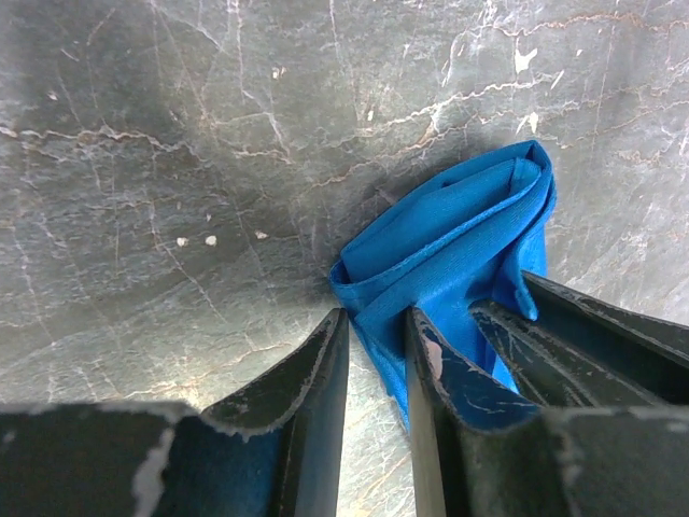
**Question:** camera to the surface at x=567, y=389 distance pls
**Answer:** roughly 13.2 centimetres

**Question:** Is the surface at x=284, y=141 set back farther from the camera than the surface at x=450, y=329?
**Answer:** no

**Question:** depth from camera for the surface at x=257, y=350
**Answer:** roughly 14.8 centimetres

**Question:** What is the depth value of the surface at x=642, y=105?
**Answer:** roughly 20.7 centimetres

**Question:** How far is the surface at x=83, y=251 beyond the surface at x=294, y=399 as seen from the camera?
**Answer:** roughly 2.8 centimetres

